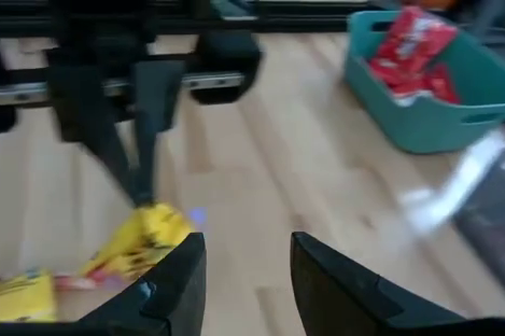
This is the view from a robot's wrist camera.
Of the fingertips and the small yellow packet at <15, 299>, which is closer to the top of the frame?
The fingertips.
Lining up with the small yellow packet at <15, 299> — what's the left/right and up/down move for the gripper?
Left: 15 centimeters, down: 9 centimeters.
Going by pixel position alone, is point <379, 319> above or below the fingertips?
Below.
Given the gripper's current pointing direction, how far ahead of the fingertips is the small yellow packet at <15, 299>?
10 centimeters.
